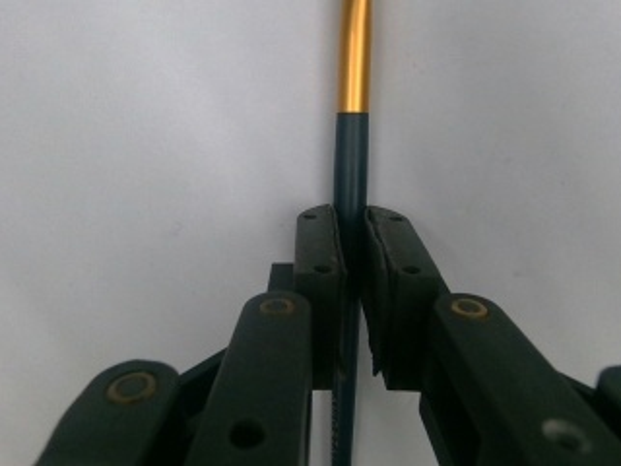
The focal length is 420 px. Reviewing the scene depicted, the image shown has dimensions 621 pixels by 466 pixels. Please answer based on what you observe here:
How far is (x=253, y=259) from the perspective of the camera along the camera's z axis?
4.32 inches

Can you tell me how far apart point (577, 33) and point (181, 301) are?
0.119 metres

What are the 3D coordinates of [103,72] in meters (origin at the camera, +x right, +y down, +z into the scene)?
(-0.050, -0.039, 0.102)

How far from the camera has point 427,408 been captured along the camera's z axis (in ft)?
0.243

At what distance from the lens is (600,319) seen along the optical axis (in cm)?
11.2

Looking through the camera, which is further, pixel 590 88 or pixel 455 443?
pixel 590 88

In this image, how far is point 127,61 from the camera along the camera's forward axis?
0.101m

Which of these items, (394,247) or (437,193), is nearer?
(394,247)

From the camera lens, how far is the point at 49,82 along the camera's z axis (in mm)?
102

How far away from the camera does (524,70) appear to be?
0.101 metres

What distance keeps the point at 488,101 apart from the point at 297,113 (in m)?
0.047

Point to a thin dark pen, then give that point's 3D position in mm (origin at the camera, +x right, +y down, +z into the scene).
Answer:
(352, 154), at (10, -18, 98)

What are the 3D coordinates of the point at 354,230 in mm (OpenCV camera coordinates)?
(10, -1, 92)

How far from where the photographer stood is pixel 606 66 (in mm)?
101

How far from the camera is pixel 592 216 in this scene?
107mm

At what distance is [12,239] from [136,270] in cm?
3.3

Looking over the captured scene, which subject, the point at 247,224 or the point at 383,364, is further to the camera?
the point at 247,224

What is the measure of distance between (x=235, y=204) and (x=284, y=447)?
0.233 ft
